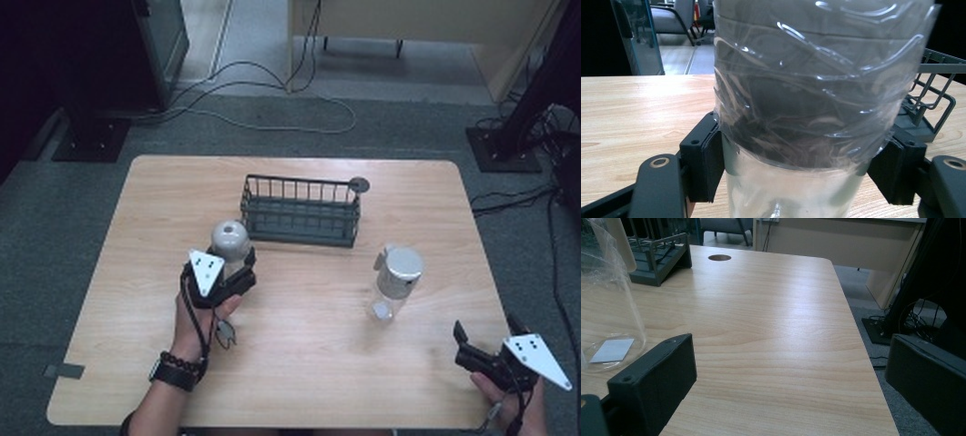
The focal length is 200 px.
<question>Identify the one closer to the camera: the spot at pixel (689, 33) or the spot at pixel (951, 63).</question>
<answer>The spot at pixel (951, 63)</answer>
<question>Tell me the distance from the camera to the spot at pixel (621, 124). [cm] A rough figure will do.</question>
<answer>About 24 cm</answer>
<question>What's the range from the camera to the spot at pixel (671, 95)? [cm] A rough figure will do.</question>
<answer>About 31 cm</answer>
